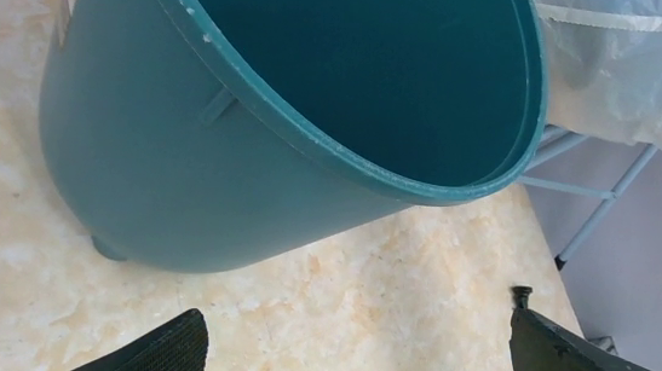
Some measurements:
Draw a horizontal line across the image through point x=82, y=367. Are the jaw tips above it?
yes

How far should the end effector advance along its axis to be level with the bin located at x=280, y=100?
about 0.068 m

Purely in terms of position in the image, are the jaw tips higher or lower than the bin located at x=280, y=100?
lower

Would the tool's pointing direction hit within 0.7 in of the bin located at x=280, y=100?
no

